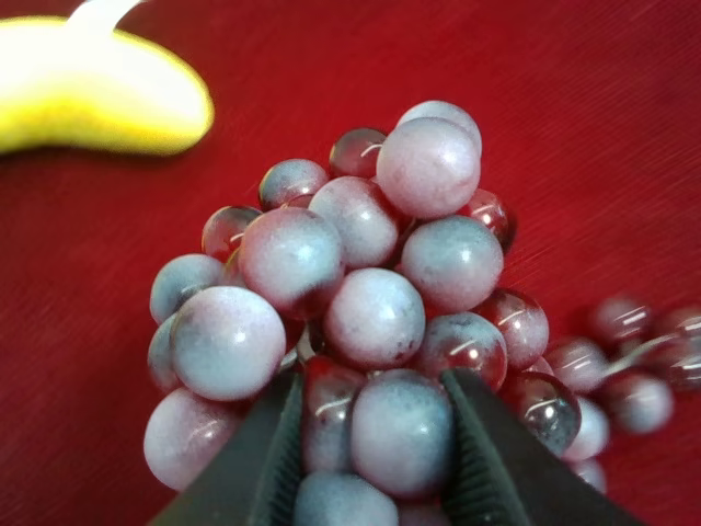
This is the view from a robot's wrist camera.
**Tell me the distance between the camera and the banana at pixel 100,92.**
around 24.0 cm

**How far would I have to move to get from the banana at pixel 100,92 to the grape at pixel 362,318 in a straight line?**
around 17.6 cm

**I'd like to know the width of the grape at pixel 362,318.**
around 1.7 cm

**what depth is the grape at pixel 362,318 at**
around 10.7 cm

